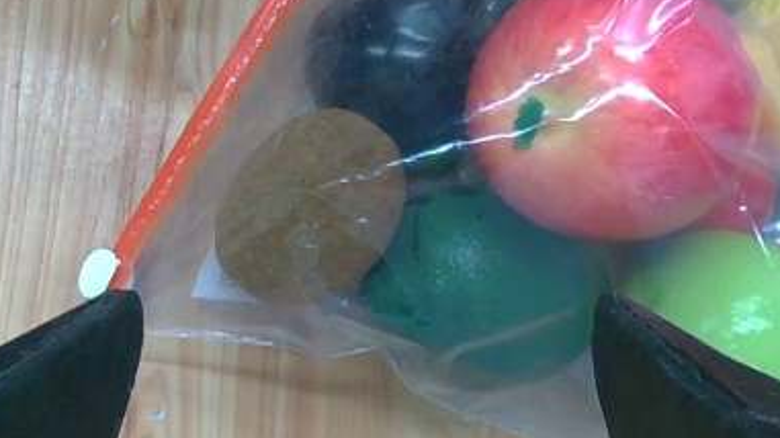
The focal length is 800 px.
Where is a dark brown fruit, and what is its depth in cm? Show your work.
Position in the image: (310, 213)
Endpoints: (255, 296), (370, 122)
Apparent span = sqrt((370 - 255)^2 + (296 - 122)^2) = 209 px
Actual span: about 6.3 cm
Distance from the camera = focal length * actual span / apparent span = 800 * 6.3 / 209 = 24.1 cm
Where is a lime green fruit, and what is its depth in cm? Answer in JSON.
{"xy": [746, 295], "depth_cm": 23.2}
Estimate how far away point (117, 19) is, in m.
0.28
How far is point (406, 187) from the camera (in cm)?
23.1
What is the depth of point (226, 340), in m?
0.27
